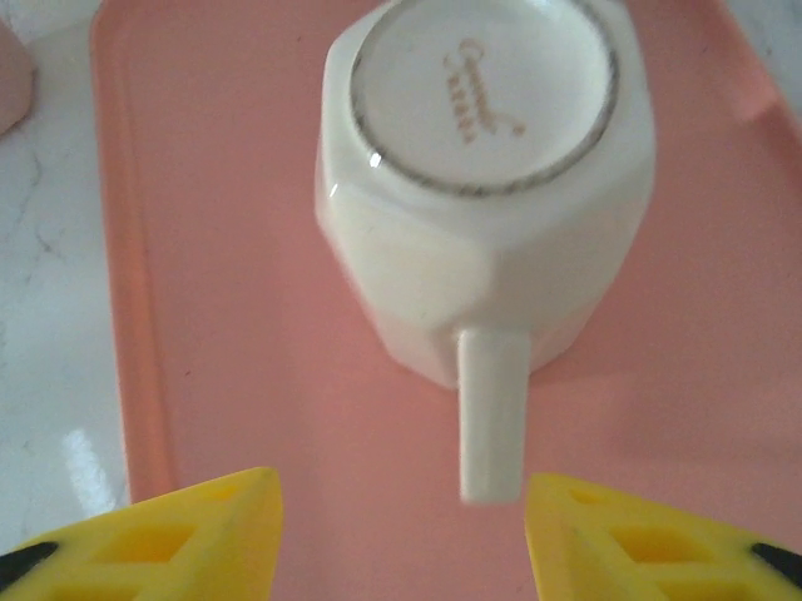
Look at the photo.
- Which way is the white mug located at 485,159 from the gripper, left or right?
- right
- Can you tell how far the white mug located at 485,159 is from the camera, in centimeters?
- 8.2 cm
- In the gripper's frame of reference, is the white mug located at 485,159 up or down from the jaws' axis, and how much, in centimeters?
- up 5.9 cm
